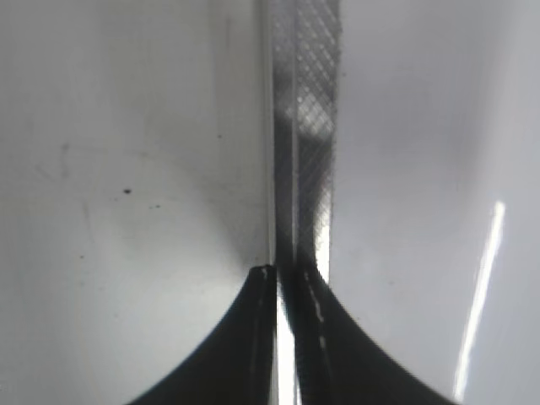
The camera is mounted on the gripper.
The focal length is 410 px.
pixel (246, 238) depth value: 124 mm.
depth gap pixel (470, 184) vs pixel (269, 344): 29 mm.
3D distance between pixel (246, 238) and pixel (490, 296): 85 mm.
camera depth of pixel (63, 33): 99 mm.
